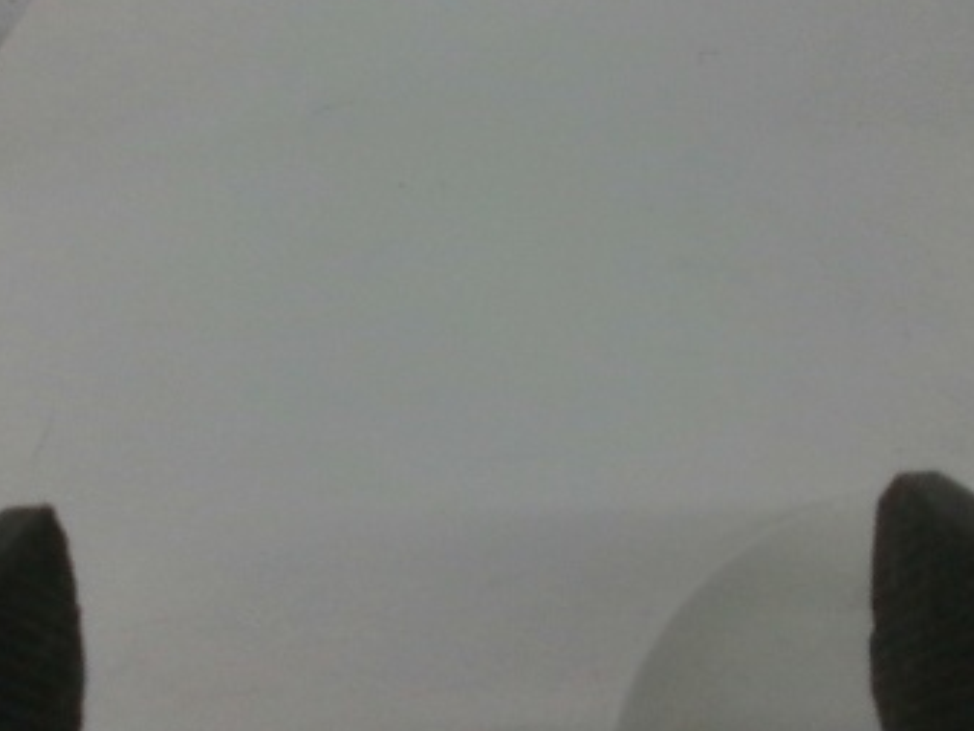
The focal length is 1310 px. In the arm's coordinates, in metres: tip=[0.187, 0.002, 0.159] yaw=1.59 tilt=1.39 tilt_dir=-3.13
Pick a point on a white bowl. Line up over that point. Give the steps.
White bowl: at (764, 639)
Going straight down, the gripper lands: below the picture
Gap right in the picture: about 0.056 m
Gap up in the picture: about 0.098 m
Picture right, in the arm's axes = (cos(yaw), sin(yaw)) = (cos(1.59), sin(1.59)) = (-0.019, 1.000)
Picture up, in the arm's axes = (-sin(yaw), cos(yaw)) = (-1.000, -0.019)
Move = gap right * picture right + gap up * picture up = 0.056 * (-0.019, 1.000) + 0.098 * (-1.000, -0.019) = (-0.099, 0.054) m
New position = tip + move = (0.187, 0.002) + (-0.099, 0.054) = (0.088, 0.056) m
Length of the move = sqrt((-0.099)^2 + 0.054^2) = 0.113 m
Lined up already (within 0.02 m)? 0.113 >= 0.02, so no
